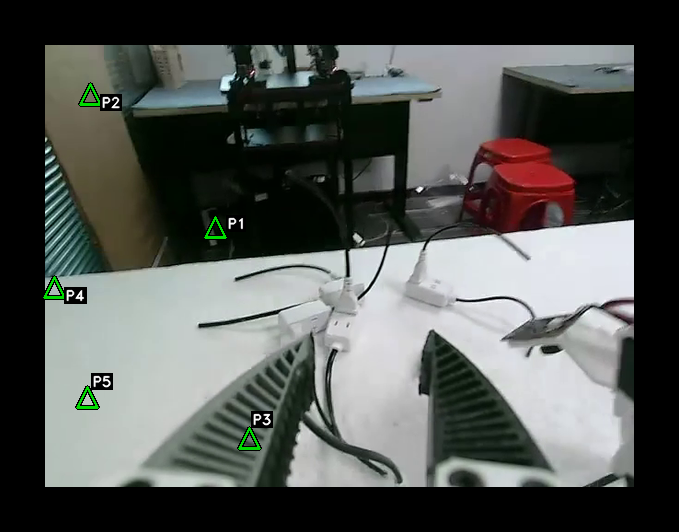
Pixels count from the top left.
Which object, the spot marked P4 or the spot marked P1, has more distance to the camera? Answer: The spot marked P1.
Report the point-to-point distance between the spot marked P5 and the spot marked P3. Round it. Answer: 0.40 metres.
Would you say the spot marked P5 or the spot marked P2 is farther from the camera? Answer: The spot marked P2.
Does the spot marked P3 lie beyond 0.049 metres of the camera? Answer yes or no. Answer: Yes.
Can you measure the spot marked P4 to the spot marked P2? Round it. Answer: 0.91 metres.
